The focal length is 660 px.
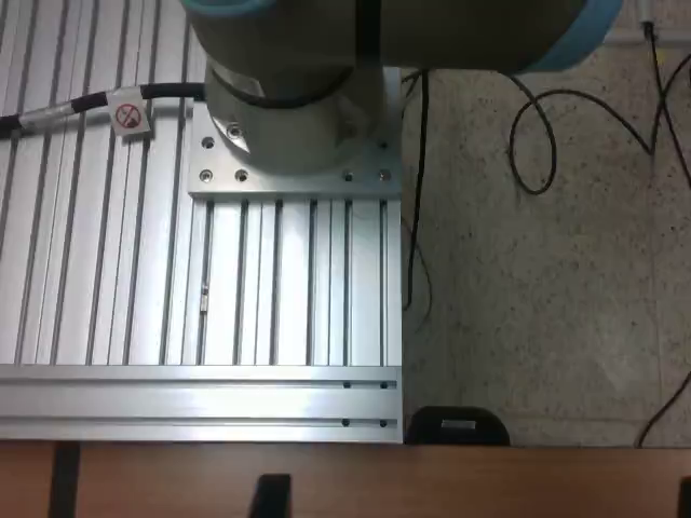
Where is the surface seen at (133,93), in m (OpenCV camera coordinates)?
(-0.180, -0.143, 0.567)

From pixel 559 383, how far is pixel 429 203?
1.470 ft

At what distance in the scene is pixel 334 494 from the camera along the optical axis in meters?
0.562

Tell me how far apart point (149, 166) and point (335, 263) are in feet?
0.614

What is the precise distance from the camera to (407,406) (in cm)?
130.3

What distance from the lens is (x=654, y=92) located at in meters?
1.447

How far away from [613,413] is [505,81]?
28.87 inches

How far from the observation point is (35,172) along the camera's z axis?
0.587 m

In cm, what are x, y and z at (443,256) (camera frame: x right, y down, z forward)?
(20.6, -1.0, 137.3)

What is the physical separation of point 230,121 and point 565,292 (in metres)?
1.001

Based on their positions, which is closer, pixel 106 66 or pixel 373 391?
pixel 373 391

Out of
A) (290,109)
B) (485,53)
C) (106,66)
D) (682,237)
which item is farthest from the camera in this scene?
(682,237)

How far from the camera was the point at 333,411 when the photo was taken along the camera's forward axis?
1.723ft

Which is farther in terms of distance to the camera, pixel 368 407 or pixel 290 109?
pixel 368 407

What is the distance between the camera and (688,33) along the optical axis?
1472 millimetres

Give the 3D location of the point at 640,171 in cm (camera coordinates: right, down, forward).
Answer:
(62.4, -19.0, 140.3)

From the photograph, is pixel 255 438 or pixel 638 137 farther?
pixel 638 137

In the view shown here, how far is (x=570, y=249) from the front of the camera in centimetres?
136.6

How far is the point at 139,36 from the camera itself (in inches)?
24.47

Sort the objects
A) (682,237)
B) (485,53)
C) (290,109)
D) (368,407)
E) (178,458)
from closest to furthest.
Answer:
(485,53), (290,109), (368,407), (178,458), (682,237)

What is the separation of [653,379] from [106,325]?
3.629 feet

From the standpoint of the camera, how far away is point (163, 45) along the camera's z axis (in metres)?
0.619

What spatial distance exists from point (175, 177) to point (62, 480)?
0.279 metres
